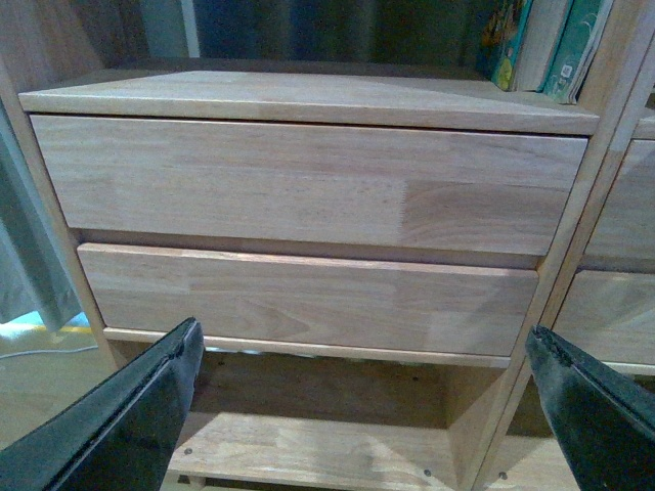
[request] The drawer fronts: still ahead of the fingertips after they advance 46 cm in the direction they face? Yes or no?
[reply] No
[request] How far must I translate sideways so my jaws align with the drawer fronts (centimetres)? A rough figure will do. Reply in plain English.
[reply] Looks like 3 cm left.
